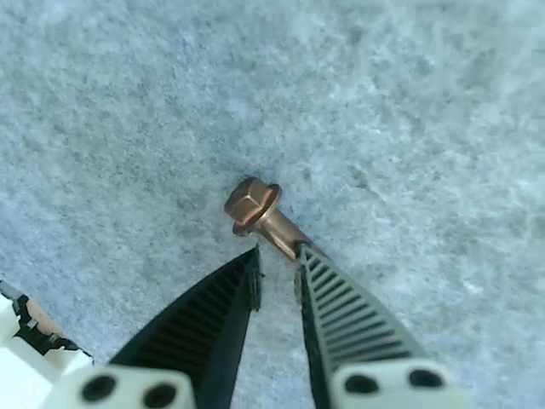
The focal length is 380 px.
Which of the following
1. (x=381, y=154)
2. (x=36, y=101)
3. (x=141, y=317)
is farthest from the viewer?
(x=141, y=317)

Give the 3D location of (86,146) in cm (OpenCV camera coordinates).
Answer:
(-6.5, -2.0, 13.5)

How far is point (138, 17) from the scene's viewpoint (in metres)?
0.106

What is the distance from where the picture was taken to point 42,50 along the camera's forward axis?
0.120 meters

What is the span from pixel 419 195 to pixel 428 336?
59mm

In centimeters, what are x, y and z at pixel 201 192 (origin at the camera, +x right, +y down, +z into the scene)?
(-2.5, -0.4, 13.3)

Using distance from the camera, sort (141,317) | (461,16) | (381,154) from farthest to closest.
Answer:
(141,317) > (381,154) > (461,16)

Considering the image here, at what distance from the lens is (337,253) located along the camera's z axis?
0.130 metres

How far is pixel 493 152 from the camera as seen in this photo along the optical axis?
100 mm

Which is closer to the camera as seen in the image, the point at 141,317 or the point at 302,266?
the point at 302,266

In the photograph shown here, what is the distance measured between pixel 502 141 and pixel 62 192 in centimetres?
15.1

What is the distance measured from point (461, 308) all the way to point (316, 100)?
84mm

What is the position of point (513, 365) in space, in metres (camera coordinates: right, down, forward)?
(0.085, 0.057, 0.135)

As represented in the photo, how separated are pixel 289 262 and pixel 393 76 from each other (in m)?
0.072

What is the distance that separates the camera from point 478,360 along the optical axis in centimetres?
13.8

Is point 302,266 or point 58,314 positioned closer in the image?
point 302,266

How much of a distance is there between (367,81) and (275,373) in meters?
0.135

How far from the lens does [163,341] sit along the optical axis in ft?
0.293

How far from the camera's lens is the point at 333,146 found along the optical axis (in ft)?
0.363

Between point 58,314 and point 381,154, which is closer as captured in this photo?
point 381,154

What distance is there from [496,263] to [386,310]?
0.149 feet

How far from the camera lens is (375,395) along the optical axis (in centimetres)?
7.0

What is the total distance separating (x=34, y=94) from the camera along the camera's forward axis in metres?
0.130
